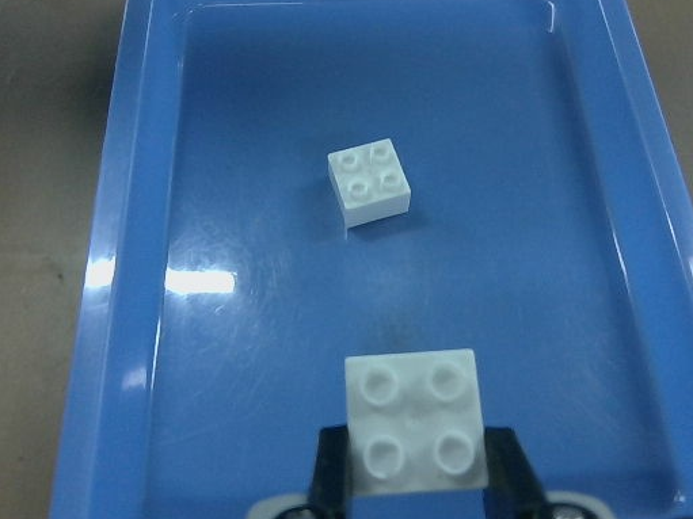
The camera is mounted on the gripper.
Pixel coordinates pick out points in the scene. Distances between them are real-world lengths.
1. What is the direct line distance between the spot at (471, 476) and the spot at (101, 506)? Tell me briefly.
Around 6 inches.
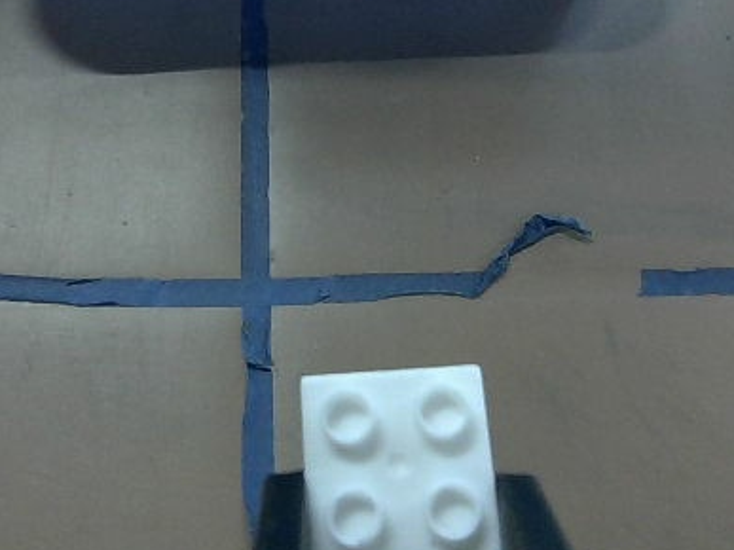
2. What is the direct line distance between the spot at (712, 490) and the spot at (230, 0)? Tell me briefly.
Around 10 inches.
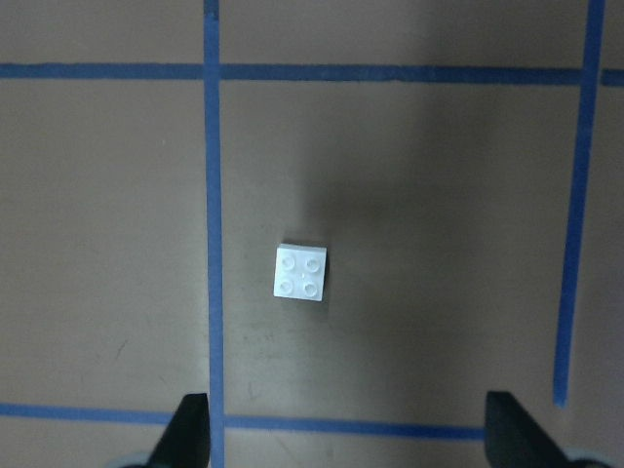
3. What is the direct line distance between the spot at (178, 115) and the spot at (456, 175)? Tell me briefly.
Around 6 inches.
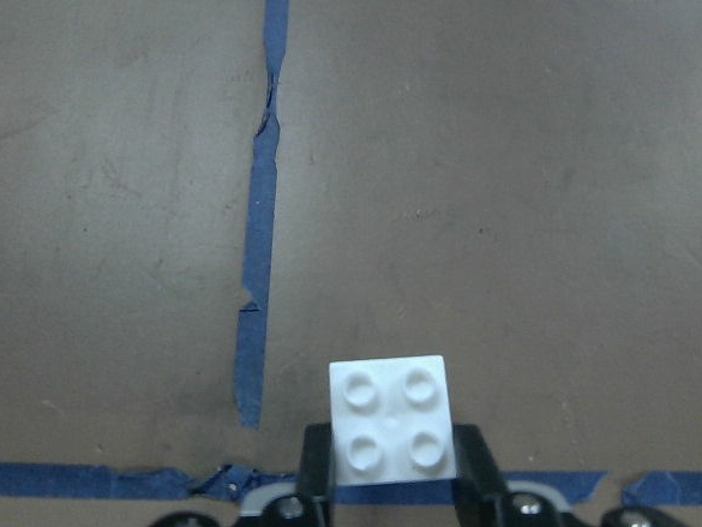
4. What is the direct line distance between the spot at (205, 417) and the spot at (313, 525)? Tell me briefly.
Around 3 inches.
